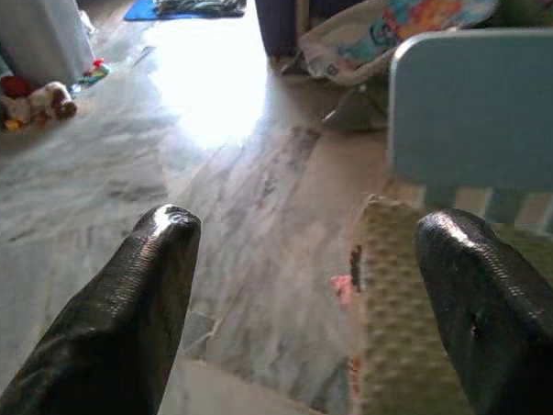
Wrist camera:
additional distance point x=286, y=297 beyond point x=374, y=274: 17.7 inches
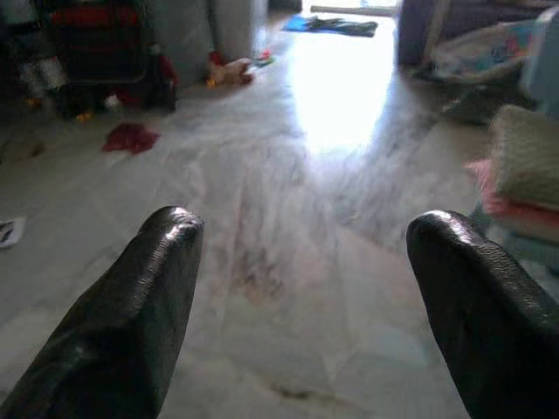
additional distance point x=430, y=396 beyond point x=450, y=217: 27.1 inches
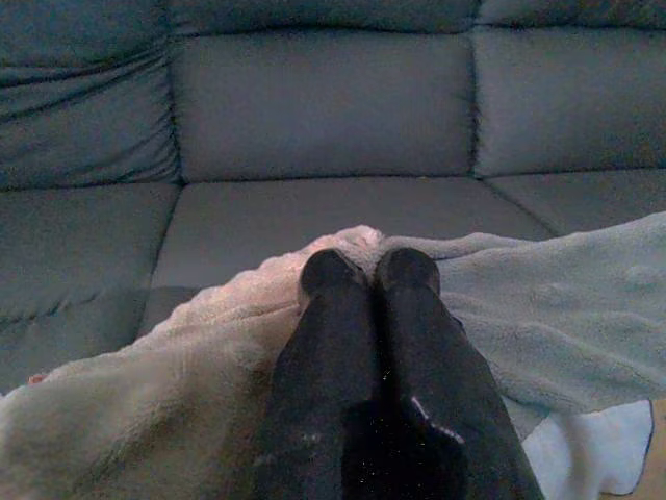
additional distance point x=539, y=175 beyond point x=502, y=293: 27.4 inches
